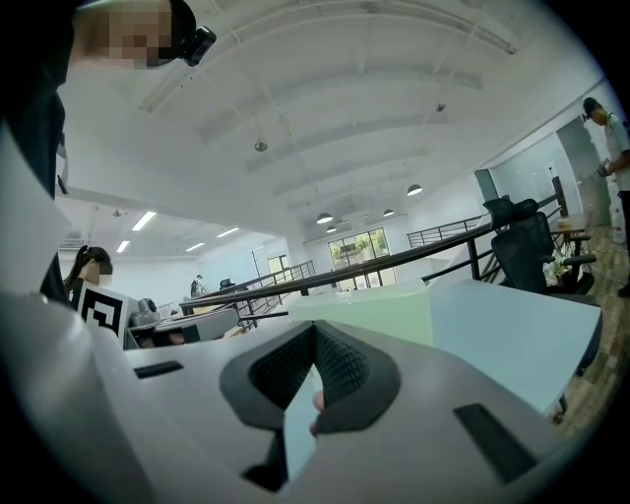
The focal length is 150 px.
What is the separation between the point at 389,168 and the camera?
4.686m

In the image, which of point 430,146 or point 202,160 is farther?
point 430,146

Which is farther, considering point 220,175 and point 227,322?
point 220,175

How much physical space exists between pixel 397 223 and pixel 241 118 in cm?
723.5

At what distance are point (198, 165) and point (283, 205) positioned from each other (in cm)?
344.4

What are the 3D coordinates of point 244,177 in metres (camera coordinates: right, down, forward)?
(-1.796, -1.803, 3.357)

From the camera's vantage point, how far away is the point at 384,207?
671.3cm

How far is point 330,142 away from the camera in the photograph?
310.6 centimetres

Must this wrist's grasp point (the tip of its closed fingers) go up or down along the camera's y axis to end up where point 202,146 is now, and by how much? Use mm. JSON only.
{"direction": "up", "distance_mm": 1996}

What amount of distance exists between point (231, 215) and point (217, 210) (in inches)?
16.29

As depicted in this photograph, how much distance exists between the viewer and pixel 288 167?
149.58 inches

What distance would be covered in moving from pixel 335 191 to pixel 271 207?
2608mm

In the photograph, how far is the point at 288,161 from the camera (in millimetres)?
3571

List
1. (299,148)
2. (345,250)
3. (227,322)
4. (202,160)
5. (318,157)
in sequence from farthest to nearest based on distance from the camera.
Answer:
1. (345,250)
2. (318,157)
3. (299,148)
4. (202,160)
5. (227,322)

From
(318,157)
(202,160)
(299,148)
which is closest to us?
(202,160)

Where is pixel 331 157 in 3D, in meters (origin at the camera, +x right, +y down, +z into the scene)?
(0.456, -2.572, 3.818)

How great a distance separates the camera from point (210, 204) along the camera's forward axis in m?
2.431

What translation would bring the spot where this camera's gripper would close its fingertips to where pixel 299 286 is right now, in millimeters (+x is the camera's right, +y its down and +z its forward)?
(-109, 236, 977)

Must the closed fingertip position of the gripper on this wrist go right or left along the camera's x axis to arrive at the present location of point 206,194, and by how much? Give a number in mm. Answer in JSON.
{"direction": "left", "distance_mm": 2042}

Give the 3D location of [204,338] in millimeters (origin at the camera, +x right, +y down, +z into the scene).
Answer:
(-117, 95, 121)

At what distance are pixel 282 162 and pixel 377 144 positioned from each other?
272.4 centimetres

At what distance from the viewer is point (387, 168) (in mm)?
4689

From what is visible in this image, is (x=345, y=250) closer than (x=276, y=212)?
No

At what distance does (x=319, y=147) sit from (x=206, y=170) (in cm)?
264.3

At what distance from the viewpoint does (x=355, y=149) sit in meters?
3.610

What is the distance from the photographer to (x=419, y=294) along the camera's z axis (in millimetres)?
176

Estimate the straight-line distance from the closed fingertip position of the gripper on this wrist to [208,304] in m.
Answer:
1.661
